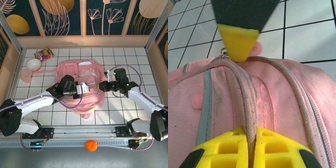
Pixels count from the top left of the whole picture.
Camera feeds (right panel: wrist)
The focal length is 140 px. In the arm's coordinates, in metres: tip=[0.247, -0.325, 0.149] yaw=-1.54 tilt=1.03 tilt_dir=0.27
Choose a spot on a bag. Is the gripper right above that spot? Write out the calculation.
Bag: at (289, 105)
Going straight down, the gripper lands at: (282, 151)
Error right in the image ≈ 0.029 m
Error up in the image ≈ 0.021 m
Image right, in the arm's axes = (cos(yaw), sin(yaw)) = (cos(-1.54), sin(-1.54)) = (0.031, -1.000)
Image up, in the arm's axes = (-sin(yaw), cos(yaw)) = (1.000, 0.031)
Move = error right * image right + error up * image up = 0.029 * (0.031, -1.000) + 0.021 * (1.000, 0.031) = (0.022, -0.028) m
Goal = tip + move = (0.247, -0.325) + (0.022, -0.028) = (0.269, -0.353) m
Distance to move = sqrt(0.022^2 + (-0.028)^2) = 0.036 m
Lined up (within 0.02 m)? 0.036 >= 0.02, so no
